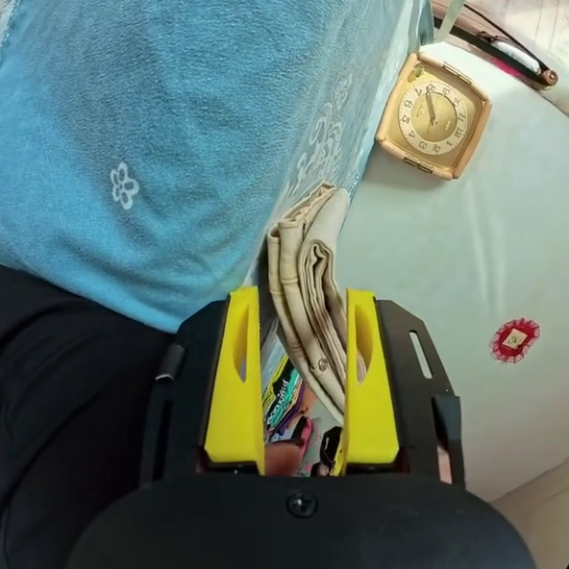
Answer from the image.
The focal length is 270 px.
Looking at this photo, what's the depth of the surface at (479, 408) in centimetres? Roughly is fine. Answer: 176cm
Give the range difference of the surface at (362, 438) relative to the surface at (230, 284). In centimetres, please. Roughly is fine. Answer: -19cm
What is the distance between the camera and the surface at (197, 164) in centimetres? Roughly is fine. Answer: 16cm
